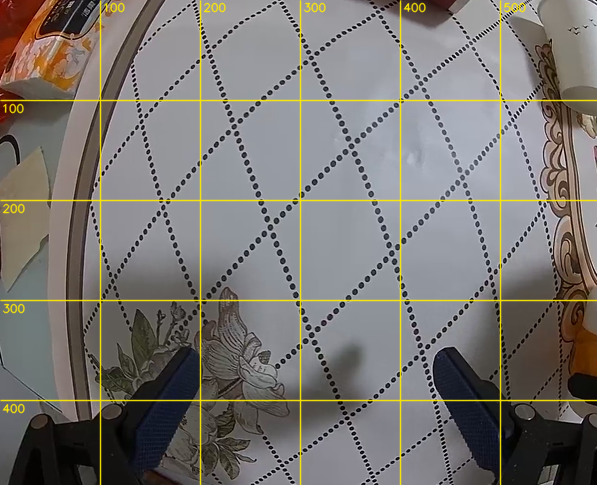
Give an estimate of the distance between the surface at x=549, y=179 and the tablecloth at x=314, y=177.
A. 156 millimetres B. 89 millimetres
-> A
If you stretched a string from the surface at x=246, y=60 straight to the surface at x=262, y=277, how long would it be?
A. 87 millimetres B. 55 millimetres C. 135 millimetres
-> C
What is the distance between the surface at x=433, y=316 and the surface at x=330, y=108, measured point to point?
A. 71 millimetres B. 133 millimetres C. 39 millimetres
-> B
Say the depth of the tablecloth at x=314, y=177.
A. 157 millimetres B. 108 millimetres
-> A
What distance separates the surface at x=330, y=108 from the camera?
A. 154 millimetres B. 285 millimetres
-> A
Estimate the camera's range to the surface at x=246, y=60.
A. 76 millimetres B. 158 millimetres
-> B
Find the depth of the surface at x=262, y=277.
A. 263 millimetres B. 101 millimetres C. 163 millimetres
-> C
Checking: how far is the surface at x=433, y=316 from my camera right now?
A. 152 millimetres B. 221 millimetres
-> A
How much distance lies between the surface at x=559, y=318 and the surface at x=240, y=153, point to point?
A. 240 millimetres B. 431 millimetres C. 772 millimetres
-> A
